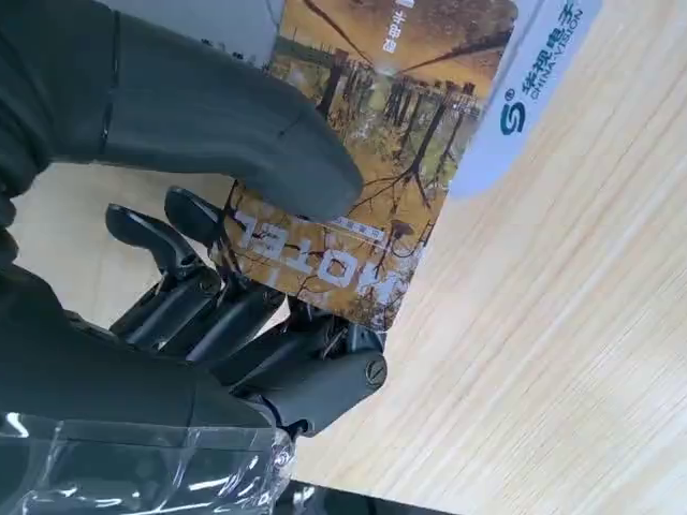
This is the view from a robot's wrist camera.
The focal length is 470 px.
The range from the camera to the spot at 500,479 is 24.2 cm.
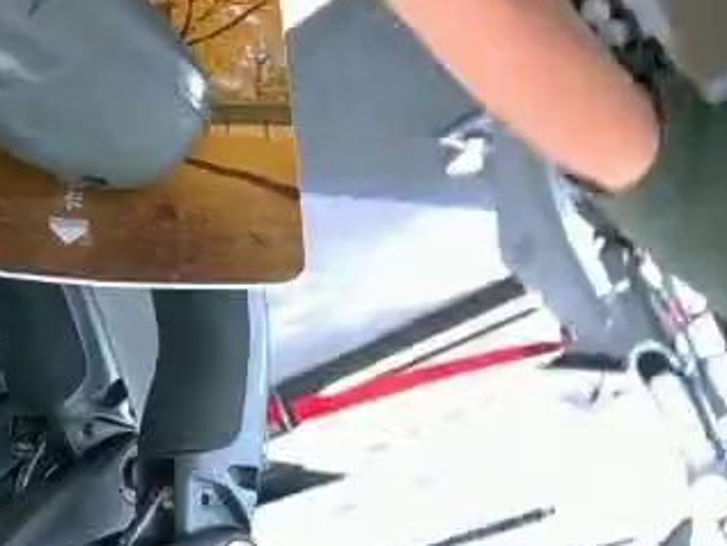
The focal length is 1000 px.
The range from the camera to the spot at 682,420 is 213.8 cm.
